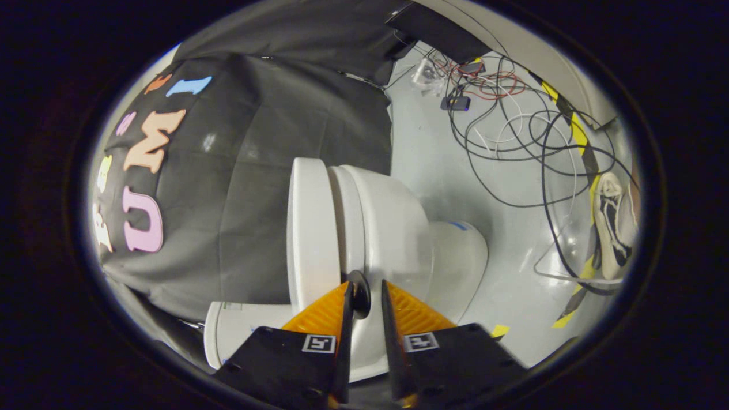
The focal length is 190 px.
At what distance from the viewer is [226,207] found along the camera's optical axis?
1.767 feet

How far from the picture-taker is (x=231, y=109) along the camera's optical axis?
53.3 cm

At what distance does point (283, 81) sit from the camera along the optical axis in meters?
0.649

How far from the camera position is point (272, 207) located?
0.623 metres

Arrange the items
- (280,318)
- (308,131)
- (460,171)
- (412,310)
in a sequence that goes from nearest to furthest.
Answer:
1. (412,310)
2. (280,318)
3. (460,171)
4. (308,131)

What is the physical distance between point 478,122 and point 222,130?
2.832 ft

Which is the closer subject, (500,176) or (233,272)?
(500,176)

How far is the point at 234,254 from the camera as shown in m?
0.537

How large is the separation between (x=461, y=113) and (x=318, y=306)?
0.576 m

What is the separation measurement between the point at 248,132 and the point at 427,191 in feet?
2.307

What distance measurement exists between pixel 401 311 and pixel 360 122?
89.6cm

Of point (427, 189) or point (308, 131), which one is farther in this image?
point (308, 131)

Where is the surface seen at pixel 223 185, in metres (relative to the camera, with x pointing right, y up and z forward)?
(-0.505, 0.087, 0.537)

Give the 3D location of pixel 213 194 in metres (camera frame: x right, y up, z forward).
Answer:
(-0.541, 0.052, 0.515)

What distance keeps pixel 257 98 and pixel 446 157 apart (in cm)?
80.2

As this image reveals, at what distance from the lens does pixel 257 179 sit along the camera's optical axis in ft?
1.976

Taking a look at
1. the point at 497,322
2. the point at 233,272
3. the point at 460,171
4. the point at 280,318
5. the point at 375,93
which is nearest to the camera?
the point at 497,322

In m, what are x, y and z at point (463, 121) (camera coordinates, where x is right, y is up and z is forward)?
(0.269, 0.268, 0.420)

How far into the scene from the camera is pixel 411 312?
0.284 ft

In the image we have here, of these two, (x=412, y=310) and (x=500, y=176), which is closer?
(x=412, y=310)

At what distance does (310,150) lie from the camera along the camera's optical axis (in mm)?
706

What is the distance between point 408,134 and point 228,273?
35.69 inches

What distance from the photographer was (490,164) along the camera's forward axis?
1.164 ft
